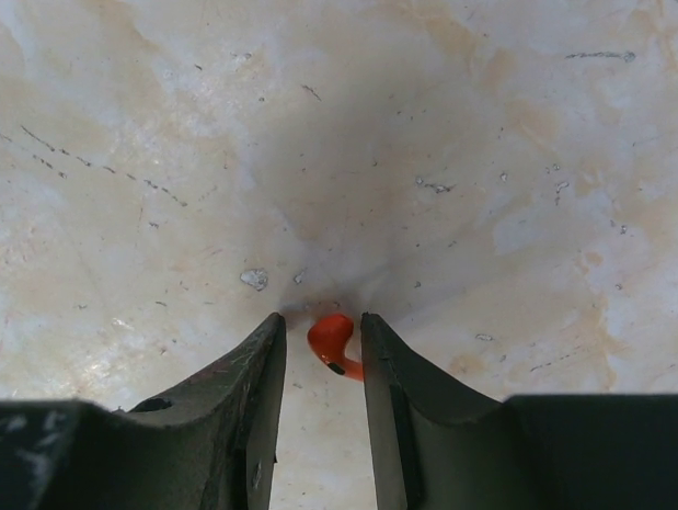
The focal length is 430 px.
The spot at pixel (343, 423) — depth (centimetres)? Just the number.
17.2
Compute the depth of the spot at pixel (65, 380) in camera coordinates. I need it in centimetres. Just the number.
15.8
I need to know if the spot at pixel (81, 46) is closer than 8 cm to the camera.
no
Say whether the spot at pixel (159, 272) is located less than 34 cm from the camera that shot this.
yes
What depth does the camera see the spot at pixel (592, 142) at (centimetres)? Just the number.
12.8
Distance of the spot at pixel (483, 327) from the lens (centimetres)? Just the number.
15.5
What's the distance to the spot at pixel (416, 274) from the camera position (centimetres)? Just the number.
14.4
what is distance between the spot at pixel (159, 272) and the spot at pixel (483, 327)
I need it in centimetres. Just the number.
11.4
